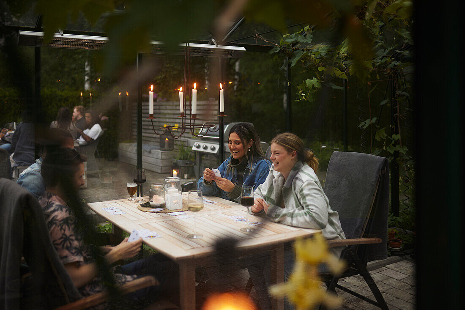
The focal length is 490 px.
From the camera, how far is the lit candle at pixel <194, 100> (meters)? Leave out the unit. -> 2.61
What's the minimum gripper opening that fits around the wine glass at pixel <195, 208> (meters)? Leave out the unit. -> 0.07
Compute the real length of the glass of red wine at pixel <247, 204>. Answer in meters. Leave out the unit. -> 0.23
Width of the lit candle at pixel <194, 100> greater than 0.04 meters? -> No
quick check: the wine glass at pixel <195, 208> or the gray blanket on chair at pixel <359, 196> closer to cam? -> wine glass
